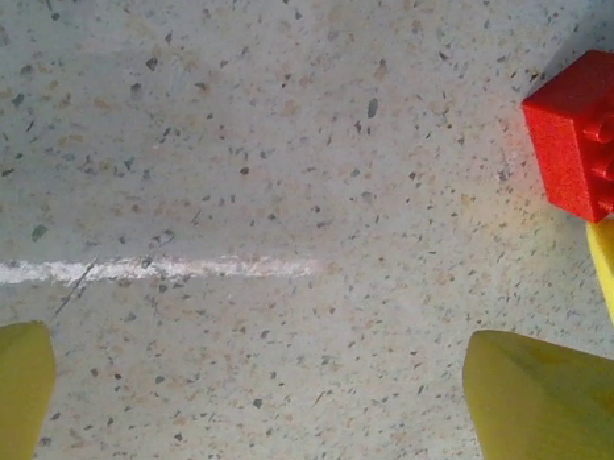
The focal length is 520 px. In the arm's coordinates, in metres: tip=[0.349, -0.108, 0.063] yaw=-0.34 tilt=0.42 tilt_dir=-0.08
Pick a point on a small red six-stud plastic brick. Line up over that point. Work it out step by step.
Small red six-stud plastic brick: pixel (597, 120)
Where the gripper would land: (180, 229)
Error right in the picture: about 0.124 m
Error up in the picture: about 0.022 m
Picture right, in the arm's axes = (cos(yaw), sin(yaw)) = (cos(-0.34), sin(-0.34)) = (0.943, -0.333)
Picture up, in the arm's axes = (-sin(yaw), cos(yaw)) = (0.333, 0.943)
Move = error right * picture right + error up * picture up = 0.124 * (0.943, -0.333) + 0.022 * (0.333, 0.943) = (0.124, -0.021) m
Goal = tip + move = (0.349, -0.108) + (0.124, -0.021) = (0.473, -0.129) m
Length of the move = sqrt(0.124^2 + (-0.021)^2) = 0.126 m
Already lined up (within 0.02 m)? 0.126 >= 0.02, so no
